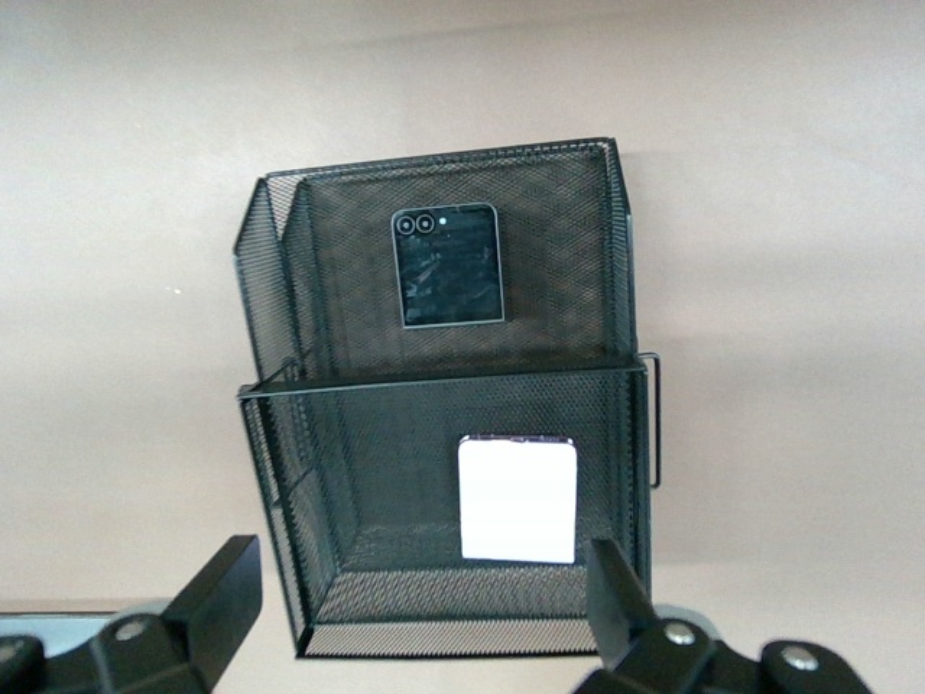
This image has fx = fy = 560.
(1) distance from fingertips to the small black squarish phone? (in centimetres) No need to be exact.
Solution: 25
